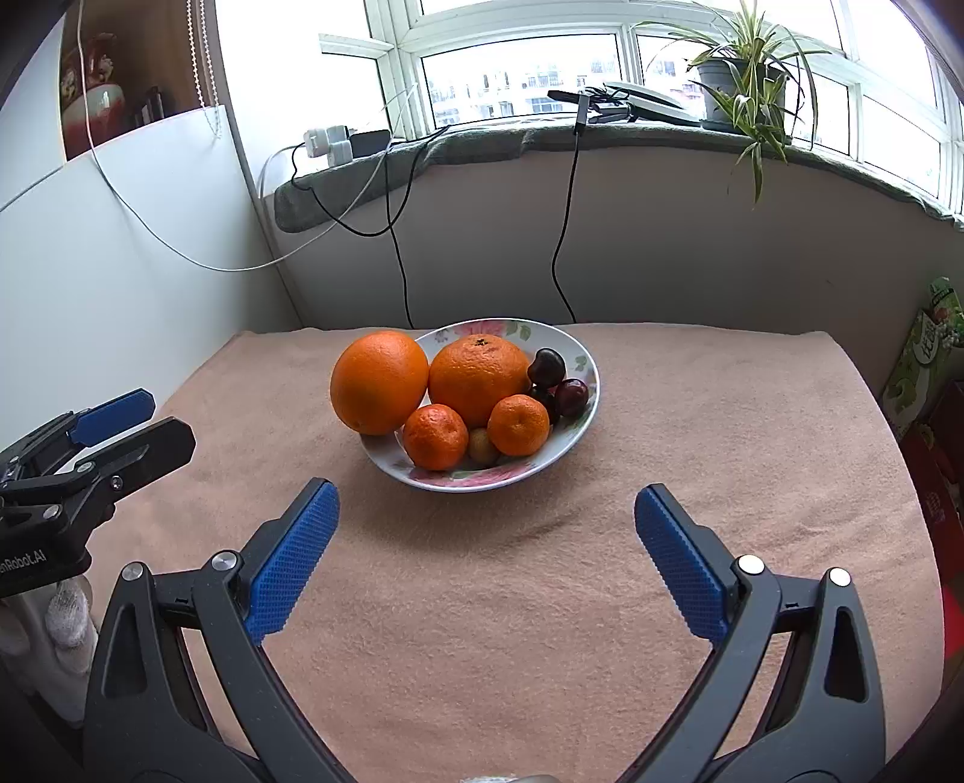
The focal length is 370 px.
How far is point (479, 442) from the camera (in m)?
0.23
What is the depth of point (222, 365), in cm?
43.8
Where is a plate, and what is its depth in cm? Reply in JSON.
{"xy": [534, 335], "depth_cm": 31.5}
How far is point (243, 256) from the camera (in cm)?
50.6
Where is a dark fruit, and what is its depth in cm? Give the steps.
Position in the image: (547, 371)
Edge pixels: (539, 386), (557, 352)
Apparent size = sqrt((557 - 539)**2 + (386 - 352)**2) = 38 px
Physical size ~ 2.5 cm
Depth = focal length * physical size / apparent size = 370 * 2.5 / 38 = 24.3 cm
